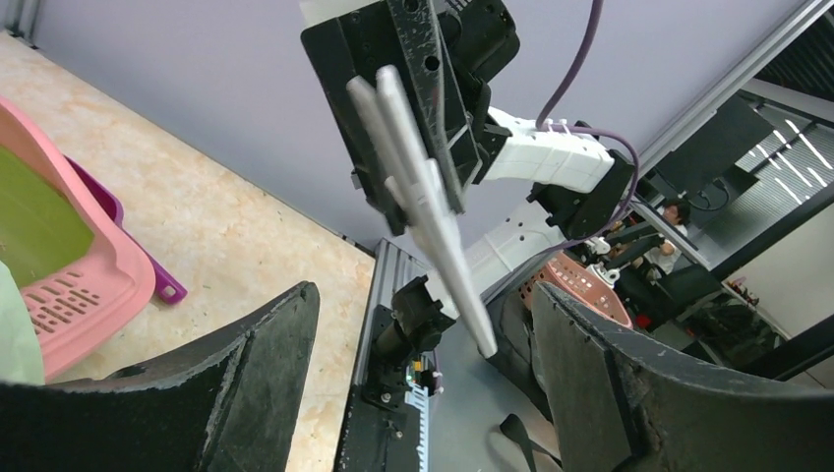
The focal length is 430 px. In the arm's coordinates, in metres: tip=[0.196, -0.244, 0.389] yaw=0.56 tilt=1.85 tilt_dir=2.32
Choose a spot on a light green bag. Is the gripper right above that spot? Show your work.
Light green bag: pixel (22, 359)
Where the gripper would land: below the picture
Error right in the picture ≈ -0.154 m
Error up in the picture ≈ 0.071 m
Picture right, in the arm's axes = (cos(yaw), sin(yaw)) = (cos(0.56), sin(0.56)) = (0.847, 0.531)
Picture up, in the arm's axes = (-sin(yaw), cos(yaw)) = (-0.531, 0.847)
Move = error right * picture right + error up * picture up = -0.154 * (0.847, 0.531) + 0.071 * (-0.531, 0.847) = (-0.168, -0.022) m
New position = tip + move = (0.196, -0.244) + (-0.168, -0.022) = (0.028, -0.266) m
Length of the move = sqrt((-0.168)^2 + (-0.022)^2) = 0.169 m
Lined up (within 0.02 m)? 0.169 >= 0.02, so no
